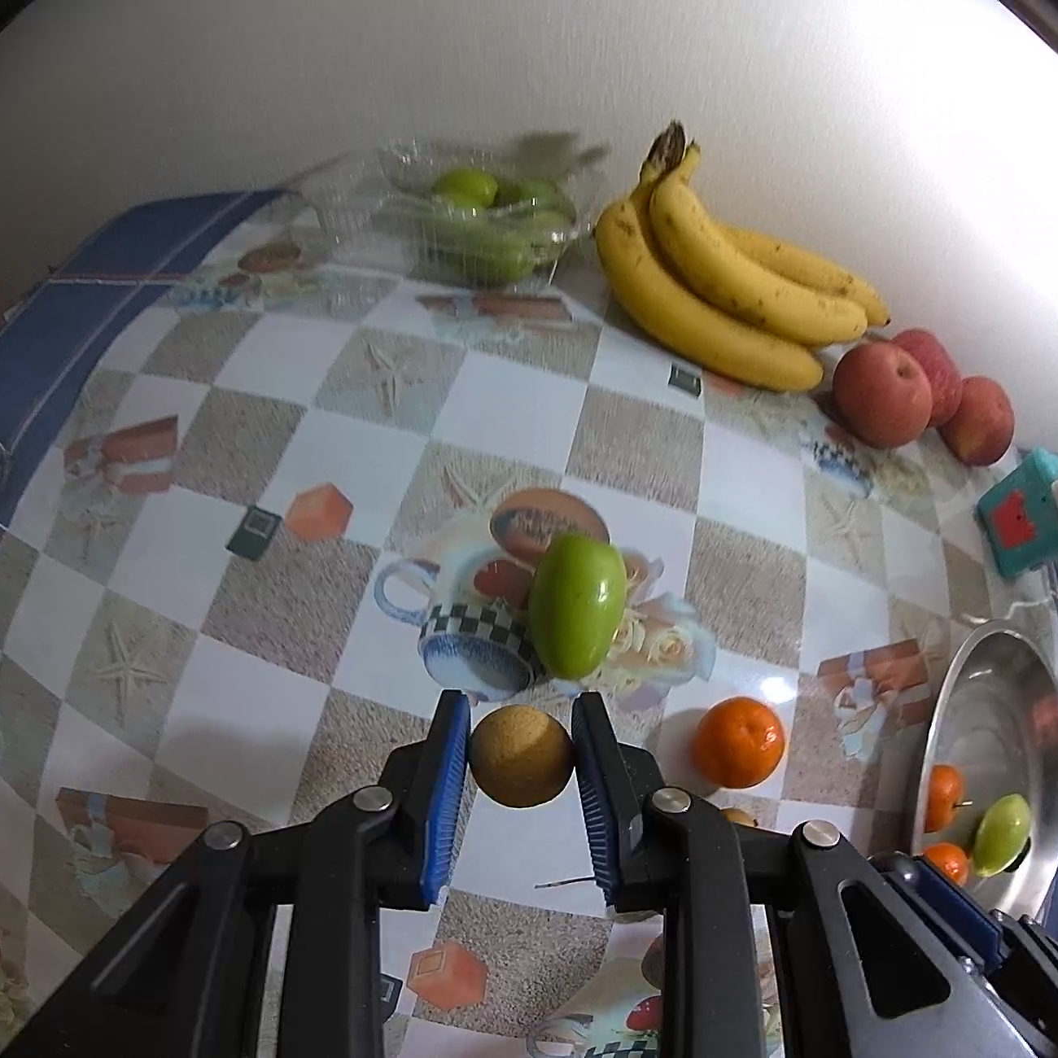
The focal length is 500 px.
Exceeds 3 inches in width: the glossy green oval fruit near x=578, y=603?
no
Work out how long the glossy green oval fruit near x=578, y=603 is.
2.1 inches
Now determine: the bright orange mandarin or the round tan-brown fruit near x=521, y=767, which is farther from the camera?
the bright orange mandarin
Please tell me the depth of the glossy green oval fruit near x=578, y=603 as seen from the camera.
6.9 inches
